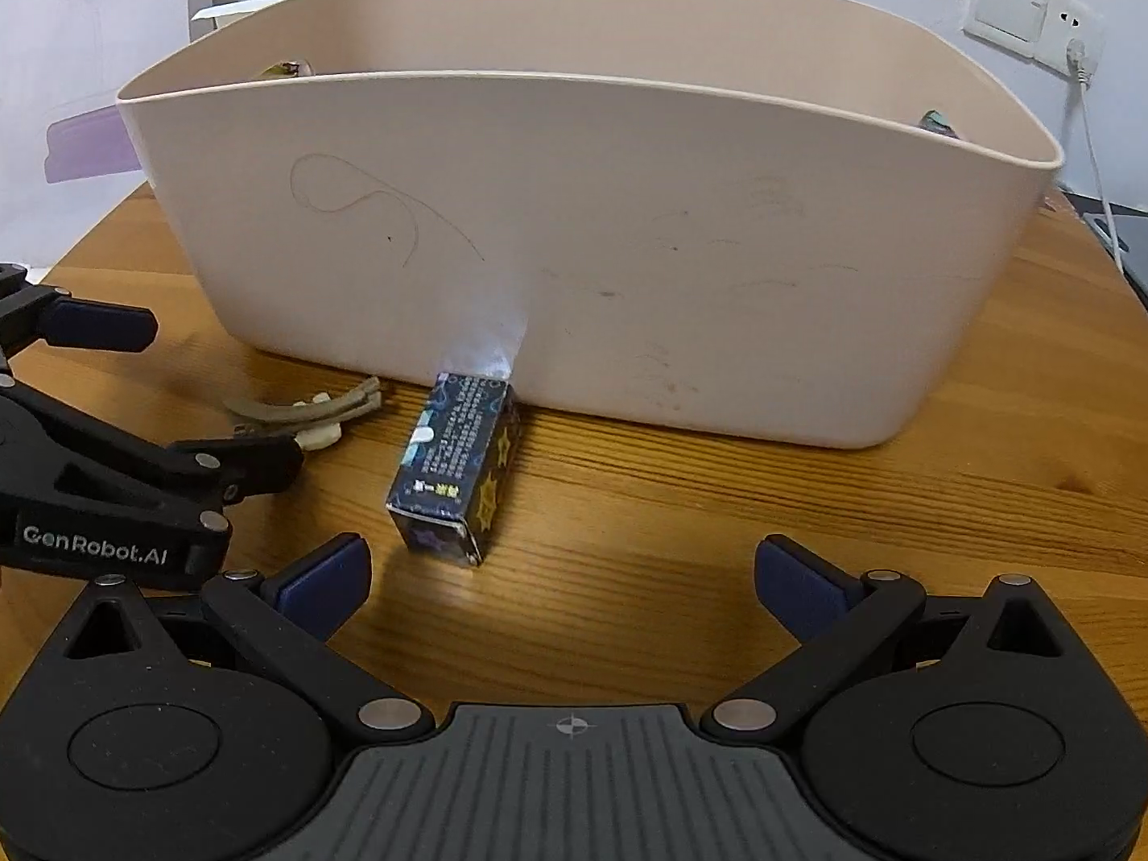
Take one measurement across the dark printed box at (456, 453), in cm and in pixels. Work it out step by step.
Actual size ≈ 5.3 cm
Endpoints: (428, 550), (479, 377)
Size in the image = √((479 - 428)² + (550 - 377)²) = 180 px
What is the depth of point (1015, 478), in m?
0.181
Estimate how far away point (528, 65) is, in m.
0.280
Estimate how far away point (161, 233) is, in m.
0.295
